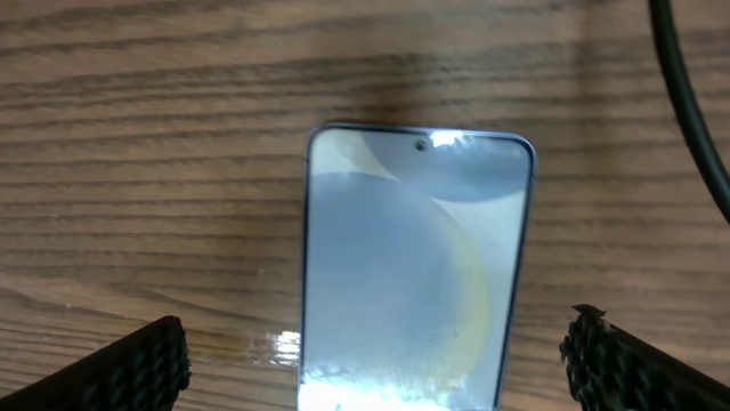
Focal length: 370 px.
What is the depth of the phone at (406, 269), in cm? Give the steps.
Real size ≈ 7.5 cm
Opposite edges: (304, 266), (517, 274)
Size in the image = sqrt((517 - 304)^2 + (274 - 266)^2) = 213 px
Distance from the camera = focal length * real size / size in the image = 370 * 7.5 / 213 = 13.0 cm
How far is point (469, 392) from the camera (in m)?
0.139
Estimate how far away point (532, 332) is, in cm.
14.5
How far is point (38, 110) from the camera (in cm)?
13.1
